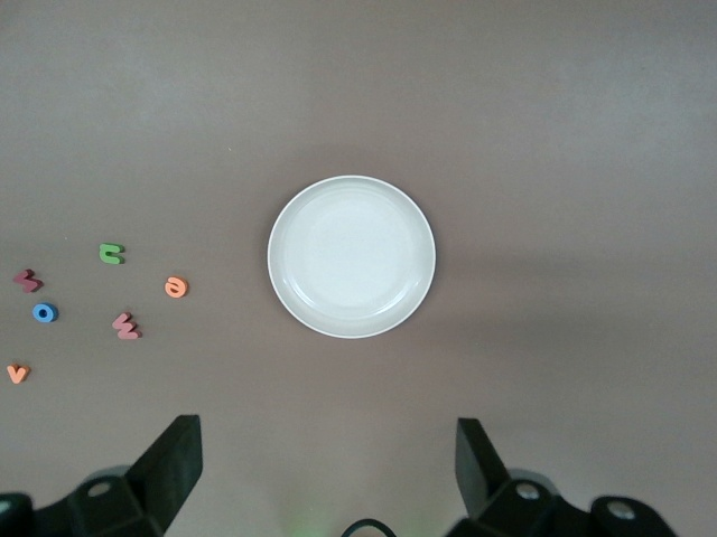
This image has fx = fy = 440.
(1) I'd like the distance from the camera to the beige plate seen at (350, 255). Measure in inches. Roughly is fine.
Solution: 21 in.
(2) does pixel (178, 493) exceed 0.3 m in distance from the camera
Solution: No.
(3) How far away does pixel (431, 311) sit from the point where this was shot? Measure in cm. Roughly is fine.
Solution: 56 cm.
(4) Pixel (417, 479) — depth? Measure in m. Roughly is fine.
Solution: 0.62 m.
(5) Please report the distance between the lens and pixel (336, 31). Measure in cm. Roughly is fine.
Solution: 48 cm.
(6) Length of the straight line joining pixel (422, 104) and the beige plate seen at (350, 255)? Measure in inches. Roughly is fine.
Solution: 8 in.
